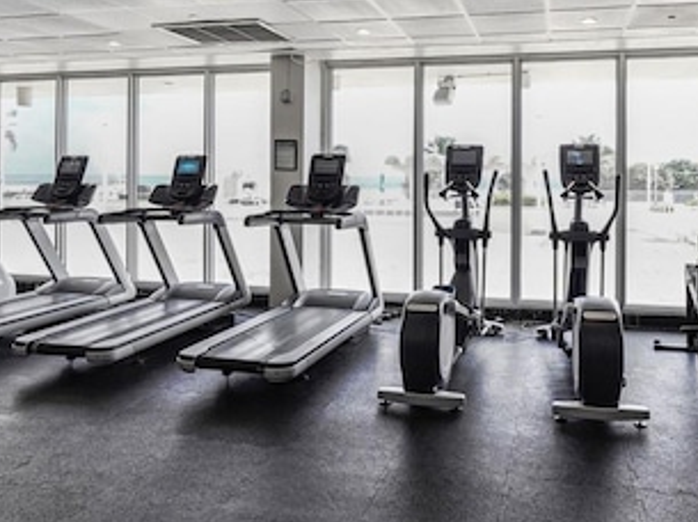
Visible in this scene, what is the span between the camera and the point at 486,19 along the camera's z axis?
4.95 metres

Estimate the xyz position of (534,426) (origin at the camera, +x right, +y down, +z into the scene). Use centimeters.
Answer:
(120, 102, 382)

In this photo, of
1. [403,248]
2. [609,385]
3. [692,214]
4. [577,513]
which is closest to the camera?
[577,513]

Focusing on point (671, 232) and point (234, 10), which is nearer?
point (234, 10)

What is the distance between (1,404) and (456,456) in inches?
126

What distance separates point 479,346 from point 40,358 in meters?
3.89

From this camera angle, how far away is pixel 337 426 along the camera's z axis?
4015 millimetres

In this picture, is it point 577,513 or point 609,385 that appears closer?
point 577,513

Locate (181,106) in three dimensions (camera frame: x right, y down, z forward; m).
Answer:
(-2.15, -2.11, 8.18)

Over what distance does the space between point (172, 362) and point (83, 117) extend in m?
4.80

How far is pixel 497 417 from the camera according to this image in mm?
3984

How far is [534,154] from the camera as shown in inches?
257

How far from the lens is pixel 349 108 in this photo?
23.8 ft

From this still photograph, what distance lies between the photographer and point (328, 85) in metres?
7.25

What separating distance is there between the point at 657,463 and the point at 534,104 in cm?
433

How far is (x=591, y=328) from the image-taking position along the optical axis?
3.79 metres

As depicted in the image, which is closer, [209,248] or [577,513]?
[577,513]

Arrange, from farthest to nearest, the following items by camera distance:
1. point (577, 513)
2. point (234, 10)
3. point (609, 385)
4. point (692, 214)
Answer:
1. point (692, 214)
2. point (234, 10)
3. point (609, 385)
4. point (577, 513)

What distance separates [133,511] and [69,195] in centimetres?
469

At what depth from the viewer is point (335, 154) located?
224 inches

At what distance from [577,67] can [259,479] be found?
5294 mm

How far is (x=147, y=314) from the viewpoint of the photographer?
6.34 meters

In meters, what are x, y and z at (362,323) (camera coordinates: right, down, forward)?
(0.18, 0.54, 5.68)
